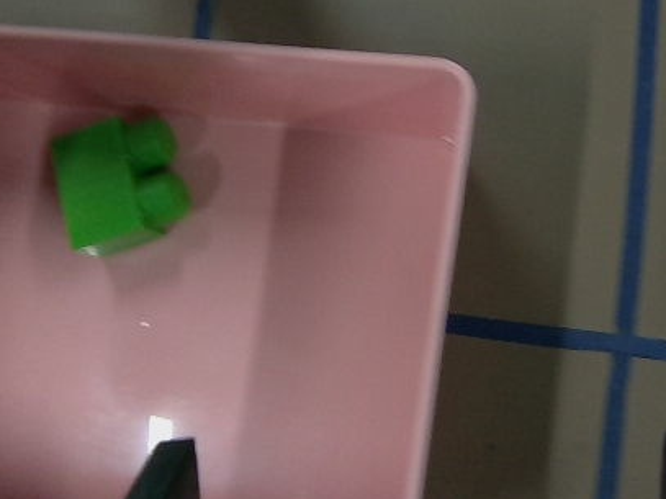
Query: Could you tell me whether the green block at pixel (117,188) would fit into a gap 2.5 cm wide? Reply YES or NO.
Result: NO
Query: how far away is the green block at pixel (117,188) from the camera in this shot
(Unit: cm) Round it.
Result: 39 cm
